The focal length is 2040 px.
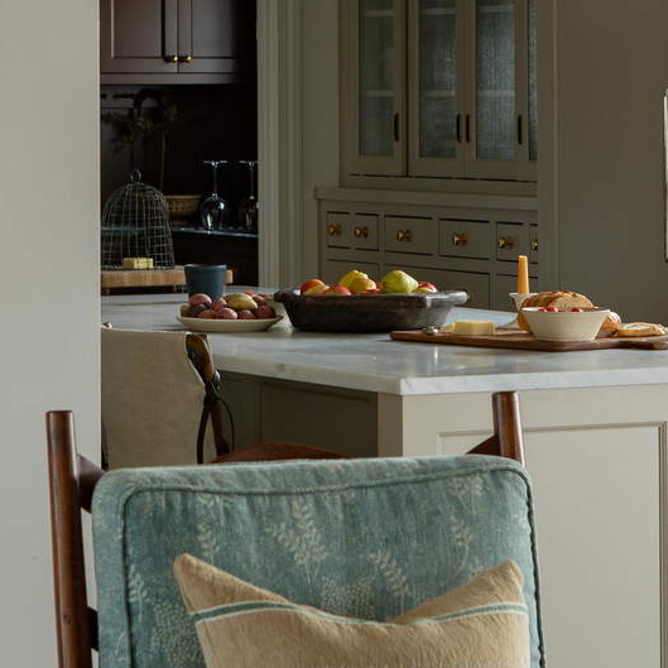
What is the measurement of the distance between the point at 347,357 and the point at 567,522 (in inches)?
19.8

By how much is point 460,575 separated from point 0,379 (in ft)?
2.80

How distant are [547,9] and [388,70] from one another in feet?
3.48

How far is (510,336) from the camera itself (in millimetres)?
3818

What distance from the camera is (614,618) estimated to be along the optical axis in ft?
11.1

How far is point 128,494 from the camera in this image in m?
2.10

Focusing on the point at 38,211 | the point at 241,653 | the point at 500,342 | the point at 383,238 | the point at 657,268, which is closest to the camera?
the point at 241,653

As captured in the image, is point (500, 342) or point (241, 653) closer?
point (241, 653)

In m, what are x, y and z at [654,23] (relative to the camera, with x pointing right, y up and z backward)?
(0.89, 0.86, -5.59)

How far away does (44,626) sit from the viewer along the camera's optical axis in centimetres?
282

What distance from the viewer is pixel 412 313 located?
13.5ft

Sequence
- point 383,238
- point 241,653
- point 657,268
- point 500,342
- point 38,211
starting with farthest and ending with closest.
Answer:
point 383,238 → point 657,268 → point 500,342 → point 38,211 → point 241,653

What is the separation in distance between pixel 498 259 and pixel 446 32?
2.72 ft

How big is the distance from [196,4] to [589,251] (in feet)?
9.08

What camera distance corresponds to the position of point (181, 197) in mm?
8396

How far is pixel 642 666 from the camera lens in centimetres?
342

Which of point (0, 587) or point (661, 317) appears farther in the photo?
point (661, 317)

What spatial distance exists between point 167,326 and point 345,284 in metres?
0.40

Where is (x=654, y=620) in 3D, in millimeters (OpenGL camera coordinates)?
(537, -480, -3426)

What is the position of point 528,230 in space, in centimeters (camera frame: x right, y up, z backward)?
(59, 31, -619)

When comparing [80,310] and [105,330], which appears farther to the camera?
[105,330]

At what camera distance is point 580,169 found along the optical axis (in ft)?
19.3

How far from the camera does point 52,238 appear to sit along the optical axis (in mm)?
2794
